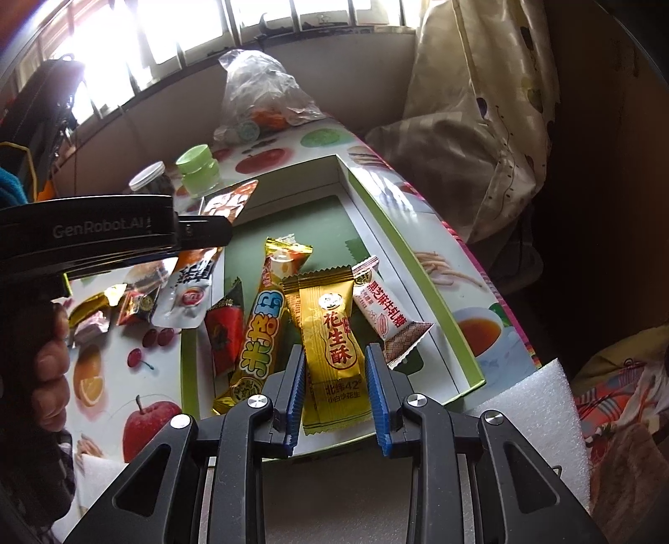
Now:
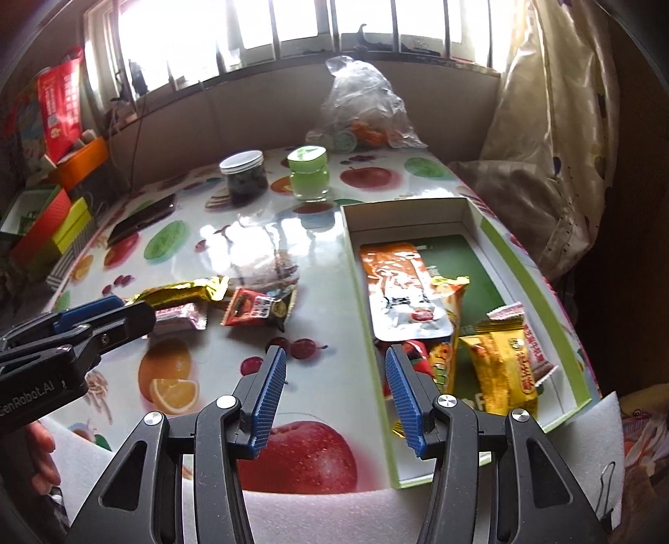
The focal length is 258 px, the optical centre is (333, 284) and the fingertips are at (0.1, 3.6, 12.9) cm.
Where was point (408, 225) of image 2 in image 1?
[282, 197]
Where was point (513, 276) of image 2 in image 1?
[378, 226]
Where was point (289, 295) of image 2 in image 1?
[155, 290]
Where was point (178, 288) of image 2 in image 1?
[91, 300]
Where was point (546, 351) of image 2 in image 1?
[417, 309]
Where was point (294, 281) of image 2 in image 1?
[169, 276]
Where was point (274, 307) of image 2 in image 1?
[142, 302]
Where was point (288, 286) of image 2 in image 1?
[164, 282]
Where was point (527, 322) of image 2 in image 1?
[378, 277]
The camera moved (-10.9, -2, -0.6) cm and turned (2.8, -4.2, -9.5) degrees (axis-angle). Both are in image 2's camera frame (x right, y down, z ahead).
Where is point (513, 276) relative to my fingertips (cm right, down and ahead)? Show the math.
Same point in image 1: (378, 226)
Lens distortion: too large to triangulate
Depth: about 19.3 cm
Right of the camera: about 16.3 cm
Down from the camera: about -0.7 cm
Offset = (right, down, depth) - fingertips = (16.3, -0.7, 19.3) - (0.1, 3.6, 12.9) = (16.2, -4.3, 6.4) cm
Between the fingers? no
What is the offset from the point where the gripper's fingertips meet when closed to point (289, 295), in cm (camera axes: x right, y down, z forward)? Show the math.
Same point in image 1: (155, 290)
Lens distortion: too large to triangulate
Depth: about 20.9 cm
Right of the camera = (x - centre x) * depth / focal length = (289 - 333) * 20.9 / 258 = -3.6 cm
Down from the camera = (y - centre y) * depth / focal length = (295 - 284) * 20.9 / 258 = 0.9 cm
Offset = (right, down, depth) - fingertips = (-3.6, 0.9, 20.9) - (0.1, 3.6, 12.9) = (-3.7, -2.7, 8.0) cm
Between the fingers? no
